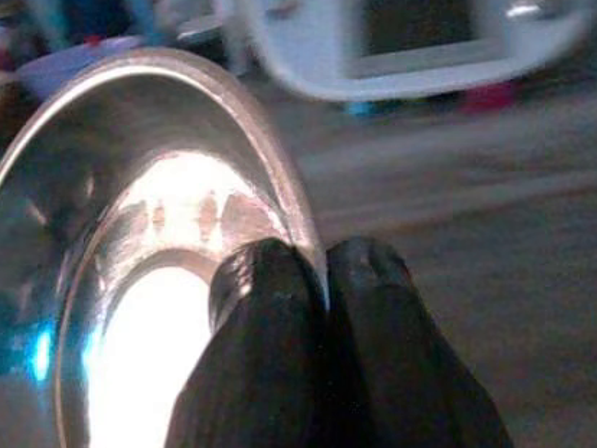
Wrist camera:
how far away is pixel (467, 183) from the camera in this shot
That's 34.7 cm.

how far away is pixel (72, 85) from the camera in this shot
That's 14.7 cm.

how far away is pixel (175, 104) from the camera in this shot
That's 13.6 cm.

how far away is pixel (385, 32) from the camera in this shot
That's 45.5 cm.

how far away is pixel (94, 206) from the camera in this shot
That's 17.1 cm.

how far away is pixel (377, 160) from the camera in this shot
That's 40.3 cm.

